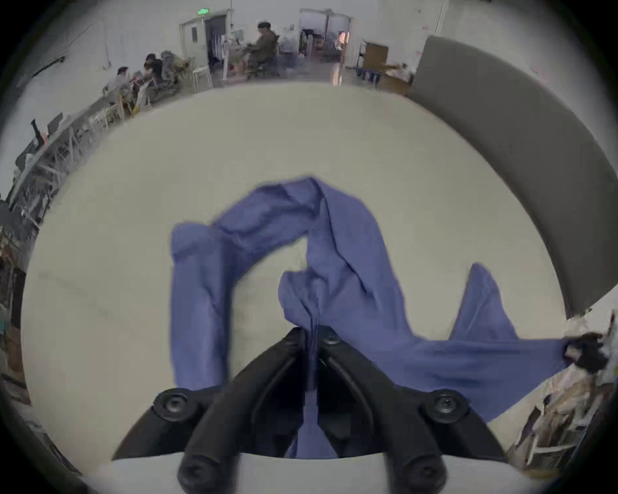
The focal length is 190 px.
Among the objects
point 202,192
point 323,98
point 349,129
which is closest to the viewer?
point 202,192

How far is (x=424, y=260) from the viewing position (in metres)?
0.26

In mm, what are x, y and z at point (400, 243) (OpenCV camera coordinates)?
(144, -5, 273)

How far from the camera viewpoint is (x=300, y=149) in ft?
1.22

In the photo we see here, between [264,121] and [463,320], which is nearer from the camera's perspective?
[463,320]

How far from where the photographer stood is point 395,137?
477 mm

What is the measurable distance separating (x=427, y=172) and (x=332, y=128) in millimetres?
280

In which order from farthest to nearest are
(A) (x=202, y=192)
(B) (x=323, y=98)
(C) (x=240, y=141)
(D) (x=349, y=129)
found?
(B) (x=323, y=98) > (D) (x=349, y=129) > (C) (x=240, y=141) > (A) (x=202, y=192)

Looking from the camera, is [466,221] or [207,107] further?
[207,107]

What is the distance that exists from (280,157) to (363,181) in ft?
0.56

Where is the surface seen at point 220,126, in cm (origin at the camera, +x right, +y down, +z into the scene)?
(-24.6, -33.4, 41.5)

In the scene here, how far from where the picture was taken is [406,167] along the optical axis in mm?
390

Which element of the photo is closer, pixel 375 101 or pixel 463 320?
pixel 463 320

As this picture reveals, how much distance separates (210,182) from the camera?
29.9 cm

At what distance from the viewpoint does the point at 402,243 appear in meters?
0.27

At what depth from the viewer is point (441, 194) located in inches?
14.10

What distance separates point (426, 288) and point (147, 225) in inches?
17.89

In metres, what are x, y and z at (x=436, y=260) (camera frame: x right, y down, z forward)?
(0.210, 0.023, 0.264)

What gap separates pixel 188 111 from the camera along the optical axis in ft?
1.65

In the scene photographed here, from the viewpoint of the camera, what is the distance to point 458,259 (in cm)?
27.0

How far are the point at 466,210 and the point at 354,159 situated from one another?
0.30 meters

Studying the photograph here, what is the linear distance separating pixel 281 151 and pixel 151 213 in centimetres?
28.4

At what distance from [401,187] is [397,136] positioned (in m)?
0.28
